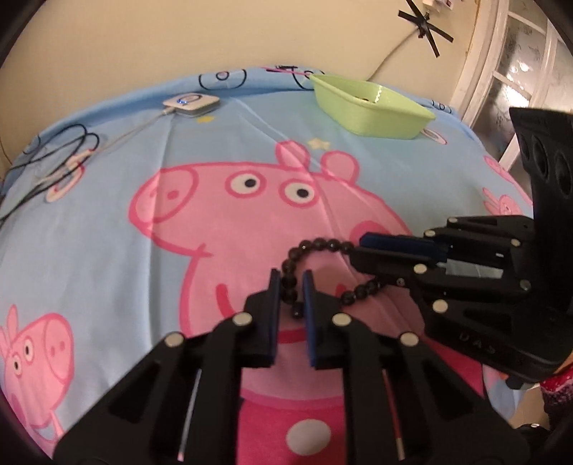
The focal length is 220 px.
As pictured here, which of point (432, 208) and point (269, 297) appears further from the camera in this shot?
point (432, 208)

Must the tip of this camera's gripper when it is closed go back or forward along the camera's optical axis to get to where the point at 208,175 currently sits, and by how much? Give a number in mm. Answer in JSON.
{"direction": "forward", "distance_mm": 48}

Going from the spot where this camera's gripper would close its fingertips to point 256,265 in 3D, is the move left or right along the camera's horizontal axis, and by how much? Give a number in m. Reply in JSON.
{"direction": "left", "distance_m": 0.020}

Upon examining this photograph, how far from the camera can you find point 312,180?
0.19 meters

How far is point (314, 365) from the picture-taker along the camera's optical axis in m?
0.07

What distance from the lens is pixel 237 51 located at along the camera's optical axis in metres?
0.28

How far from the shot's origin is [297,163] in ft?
0.66

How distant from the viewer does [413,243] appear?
118 mm

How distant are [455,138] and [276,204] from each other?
480mm

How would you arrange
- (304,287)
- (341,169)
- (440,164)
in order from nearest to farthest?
1. (304,287)
2. (341,169)
3. (440,164)

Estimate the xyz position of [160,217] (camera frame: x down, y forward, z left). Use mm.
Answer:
(-8, 146, 96)

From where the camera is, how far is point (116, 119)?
0.25 metres

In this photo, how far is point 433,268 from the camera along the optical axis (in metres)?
0.10

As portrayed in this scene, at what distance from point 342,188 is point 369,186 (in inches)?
1.17

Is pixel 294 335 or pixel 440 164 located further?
pixel 440 164

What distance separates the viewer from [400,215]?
0.573 feet

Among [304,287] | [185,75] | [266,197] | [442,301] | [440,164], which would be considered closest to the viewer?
[442,301]

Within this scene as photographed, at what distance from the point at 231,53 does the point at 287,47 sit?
101 mm

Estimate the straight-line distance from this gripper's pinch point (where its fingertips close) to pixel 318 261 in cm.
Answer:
2.5

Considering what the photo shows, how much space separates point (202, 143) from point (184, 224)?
11.2cm

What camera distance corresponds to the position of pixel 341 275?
13.4cm

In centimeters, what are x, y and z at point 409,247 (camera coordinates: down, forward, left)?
(1.2, 12.0, -7.3)

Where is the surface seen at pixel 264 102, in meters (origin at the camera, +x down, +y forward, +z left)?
(-0.193, 0.299, 0.037)

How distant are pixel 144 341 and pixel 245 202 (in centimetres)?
11.9

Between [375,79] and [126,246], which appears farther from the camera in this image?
[375,79]

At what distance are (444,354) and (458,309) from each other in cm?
6.6

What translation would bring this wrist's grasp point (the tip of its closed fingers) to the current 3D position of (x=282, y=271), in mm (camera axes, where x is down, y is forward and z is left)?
(-9, 0, 4)
